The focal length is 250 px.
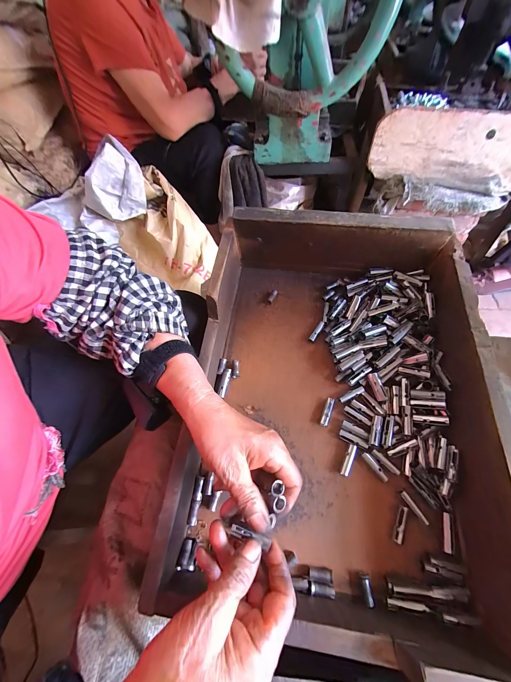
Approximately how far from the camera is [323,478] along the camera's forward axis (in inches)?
12.07

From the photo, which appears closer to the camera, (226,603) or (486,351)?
(226,603)

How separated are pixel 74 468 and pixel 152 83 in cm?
94.6

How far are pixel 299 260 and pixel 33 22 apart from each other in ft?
4.01

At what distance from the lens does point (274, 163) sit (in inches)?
28.11

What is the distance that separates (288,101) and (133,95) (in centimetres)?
42.5

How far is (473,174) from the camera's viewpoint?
2.006 ft

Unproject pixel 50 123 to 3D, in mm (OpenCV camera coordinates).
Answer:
(-659, -703, 839)

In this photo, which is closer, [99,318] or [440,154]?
[99,318]

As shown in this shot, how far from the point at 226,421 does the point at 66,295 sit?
0.22 meters

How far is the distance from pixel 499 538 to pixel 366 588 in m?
0.14

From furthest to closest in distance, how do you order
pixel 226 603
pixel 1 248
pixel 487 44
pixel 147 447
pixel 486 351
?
pixel 487 44
pixel 147 447
pixel 486 351
pixel 1 248
pixel 226 603

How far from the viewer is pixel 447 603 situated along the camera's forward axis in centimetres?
23.9

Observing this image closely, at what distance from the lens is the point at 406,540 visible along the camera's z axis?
27.3 cm

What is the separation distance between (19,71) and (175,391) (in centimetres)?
108.5

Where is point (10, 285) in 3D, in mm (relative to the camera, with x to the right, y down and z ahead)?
(-220, -50, 236)

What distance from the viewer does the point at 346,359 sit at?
0.34 metres

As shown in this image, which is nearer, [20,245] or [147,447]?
[20,245]

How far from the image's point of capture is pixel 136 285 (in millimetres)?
299

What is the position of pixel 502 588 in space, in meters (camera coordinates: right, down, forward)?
(0.228, 0.228, 0.227)

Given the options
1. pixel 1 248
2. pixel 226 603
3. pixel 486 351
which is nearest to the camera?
pixel 226 603

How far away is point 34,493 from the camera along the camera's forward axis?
301mm

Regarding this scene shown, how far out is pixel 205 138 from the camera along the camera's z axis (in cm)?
74.6
